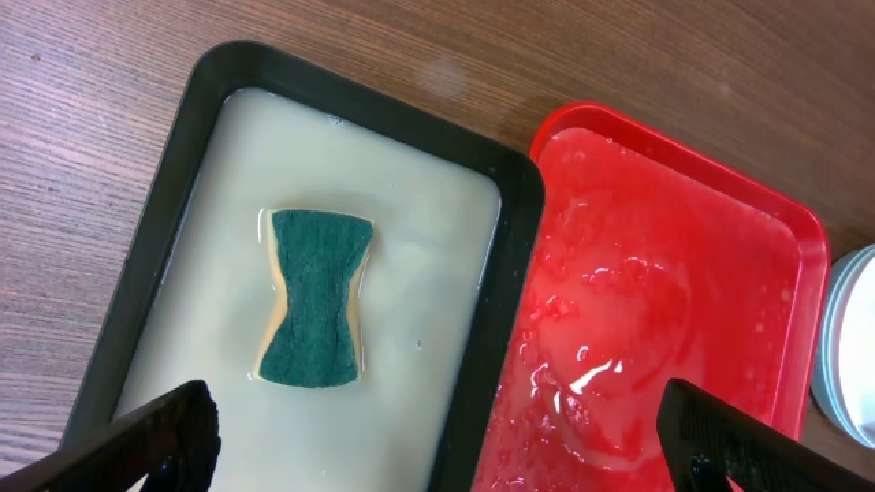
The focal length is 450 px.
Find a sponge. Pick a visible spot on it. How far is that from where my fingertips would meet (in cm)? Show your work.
Where the fingertips would meet: pixel (433, 403), depth ≈ 9.5 cm
Sponge: pixel (317, 241), depth ≈ 22.0 cm
Ahead = object depth − fingertip depth = 22.0 − 9.5 = 12.5 cm
Right of the fingertips ≈ -5.9 cm
Down from the fingertips ≈ -3.7 cm
Distance = √(ahead² + right² + down²) = √(12.5² + (-5.9)² + (-3.7)²) = 14.3 cm
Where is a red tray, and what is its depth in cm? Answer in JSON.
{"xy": [676, 284], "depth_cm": 33.3}
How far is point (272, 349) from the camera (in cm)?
21.4
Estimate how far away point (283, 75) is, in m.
0.223
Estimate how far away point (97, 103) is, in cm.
21.7
